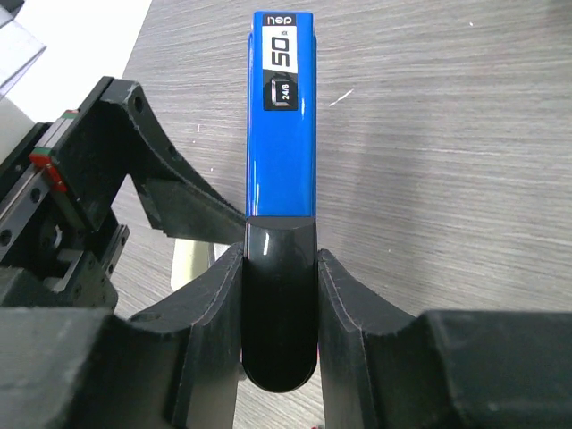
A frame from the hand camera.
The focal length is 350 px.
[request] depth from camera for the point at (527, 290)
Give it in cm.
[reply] 20.4
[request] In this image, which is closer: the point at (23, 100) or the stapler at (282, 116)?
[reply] stapler at (282, 116)
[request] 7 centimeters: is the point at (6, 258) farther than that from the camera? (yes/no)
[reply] yes
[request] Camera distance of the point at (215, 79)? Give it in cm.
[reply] 42.5
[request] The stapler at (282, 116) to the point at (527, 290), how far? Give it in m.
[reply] 0.181
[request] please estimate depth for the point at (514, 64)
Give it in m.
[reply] 0.241
